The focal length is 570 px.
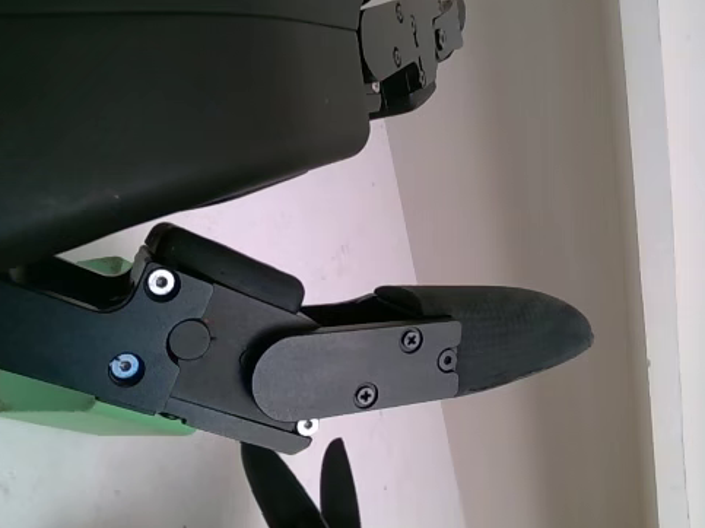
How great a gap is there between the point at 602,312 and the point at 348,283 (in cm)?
29.7

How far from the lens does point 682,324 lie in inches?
22.61

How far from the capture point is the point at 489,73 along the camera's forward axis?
599 millimetres

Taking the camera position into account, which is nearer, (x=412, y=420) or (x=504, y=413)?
(x=412, y=420)

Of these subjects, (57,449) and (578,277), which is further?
(578,277)

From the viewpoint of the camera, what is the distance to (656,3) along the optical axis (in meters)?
0.48

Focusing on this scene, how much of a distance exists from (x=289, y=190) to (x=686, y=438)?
498 mm

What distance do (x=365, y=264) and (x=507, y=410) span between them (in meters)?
0.28

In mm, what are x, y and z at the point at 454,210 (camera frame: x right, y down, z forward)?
(112, -59, 644)

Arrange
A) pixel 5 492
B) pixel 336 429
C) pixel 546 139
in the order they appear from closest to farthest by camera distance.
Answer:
1. pixel 5 492
2. pixel 336 429
3. pixel 546 139

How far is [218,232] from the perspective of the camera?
29.8 centimetres

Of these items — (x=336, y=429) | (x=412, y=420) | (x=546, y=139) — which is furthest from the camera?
(x=546, y=139)

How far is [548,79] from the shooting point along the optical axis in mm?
576

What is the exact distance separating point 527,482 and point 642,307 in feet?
0.86

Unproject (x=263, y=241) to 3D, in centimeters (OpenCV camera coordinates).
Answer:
(-5.4, -1.4, 34.4)

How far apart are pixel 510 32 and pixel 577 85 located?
8.4cm

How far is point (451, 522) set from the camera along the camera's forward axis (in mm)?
544

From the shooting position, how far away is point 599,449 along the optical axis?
636mm

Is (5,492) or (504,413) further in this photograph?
(504,413)

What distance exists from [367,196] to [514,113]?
0.18m

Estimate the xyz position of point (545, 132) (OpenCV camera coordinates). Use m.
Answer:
(0.193, -0.133, 0.589)

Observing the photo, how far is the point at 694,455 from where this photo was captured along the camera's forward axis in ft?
1.99

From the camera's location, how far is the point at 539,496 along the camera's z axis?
67.2 centimetres
